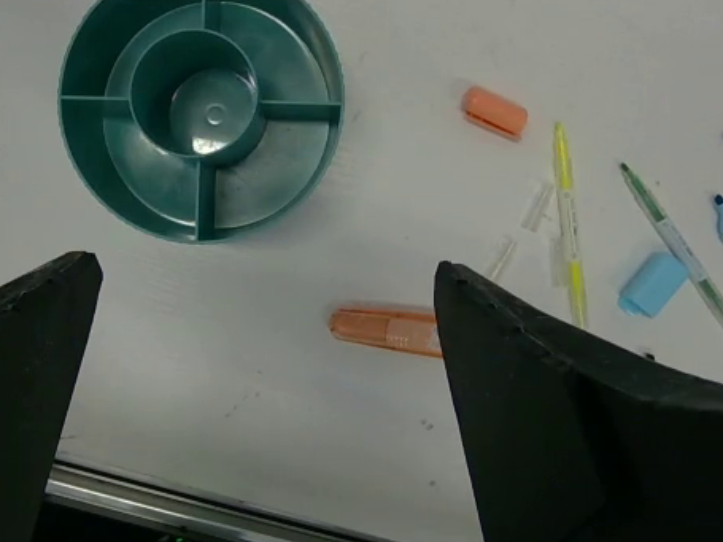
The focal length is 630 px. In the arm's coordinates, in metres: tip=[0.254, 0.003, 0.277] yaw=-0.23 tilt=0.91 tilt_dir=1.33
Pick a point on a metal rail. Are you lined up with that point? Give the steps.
Metal rail: at (258, 520)
Spot straight below the gripper: (274, 236)
Offset right in the picture ≈ -0.010 m
Offset up in the picture ≈ -0.192 m
Picture right, in the arm's axes = (cos(yaw), sin(yaw)) = (cos(-0.23), sin(-0.23)) = (0.974, -0.228)
Picture up, in the arm's axes = (-sin(yaw), cos(yaw)) = (0.228, 0.974)
Move = offset right × picture right + offset up × picture up = -0.010 × (0.974, -0.228) + (-0.192) × (0.228, 0.974) = (-0.054, -0.185) m
Target = tip + move = (0.254, 0.003) + (-0.054, -0.185) = (0.200, -0.182) m
Distance to move = √((-0.054)² + (-0.185)²) = 0.193 m
Lined up (within 0.02 m)? 0.193 ≥ 0.02, so no
